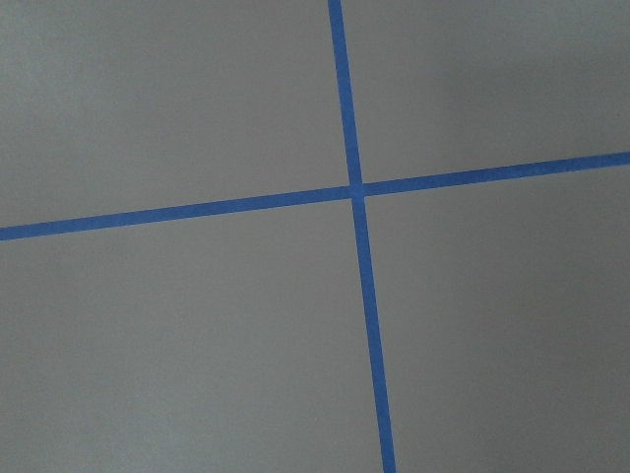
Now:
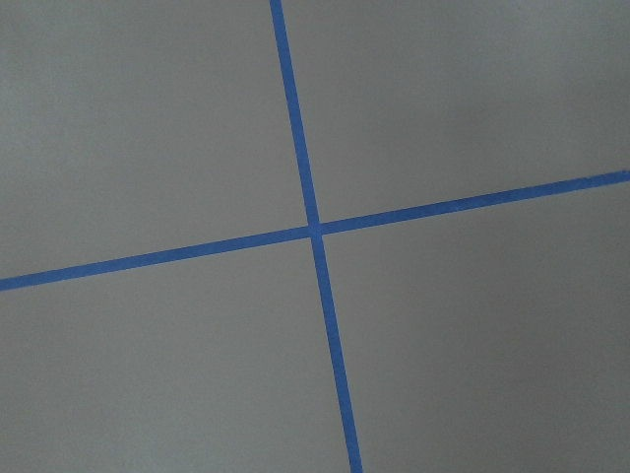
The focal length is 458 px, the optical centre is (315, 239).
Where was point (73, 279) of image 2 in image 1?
[88, 231]
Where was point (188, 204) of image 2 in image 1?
[218, 154]
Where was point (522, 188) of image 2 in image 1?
[587, 157]
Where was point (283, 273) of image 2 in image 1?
[319, 236]
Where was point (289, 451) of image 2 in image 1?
[316, 427]
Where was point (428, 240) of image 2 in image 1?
[481, 209]
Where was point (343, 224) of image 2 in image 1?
[388, 185]
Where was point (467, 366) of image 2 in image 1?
[513, 346]
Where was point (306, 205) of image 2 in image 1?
[349, 162]
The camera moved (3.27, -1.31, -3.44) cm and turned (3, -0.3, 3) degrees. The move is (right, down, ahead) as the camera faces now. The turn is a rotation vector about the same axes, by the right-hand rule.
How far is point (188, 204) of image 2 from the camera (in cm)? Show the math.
Same point in image 1: (218, 154)
Lens distortion: small
Without the rotation = (218, 154) rotated by (-3, 0.3, -3) degrees = (218, 184)
Shift in x = 218 - 188 = 30 px
Pixels from centre = 218 - 315 = -97 px
Depth = (focal length × move right - pixels from centre × move ahead) / shift = (458 × 3.27 - (-97) × (-3.44)) / 30 = (1497.66 - 333.68) / 30 = 1163.98 / 30 = 38.8 cm
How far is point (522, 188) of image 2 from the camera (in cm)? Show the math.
Same point in image 1: (587, 157)
Lens distortion: small
Without the rotation = (587, 157) rotated by (-3, 0.3, -3) degrees = (584, 167)
Shift in x = 584 - 522 = 62 px
Pixels from centre = 584 - 315 = 269 px
Depth = (focal length × move right - pixels from centre × move ahead) / shift = (458 × 3.27 - 269 × (-3.44)) / 62 = (1497.66 - (-925.36)) / 62 = 2423.02 / 62 = 39.1 cm
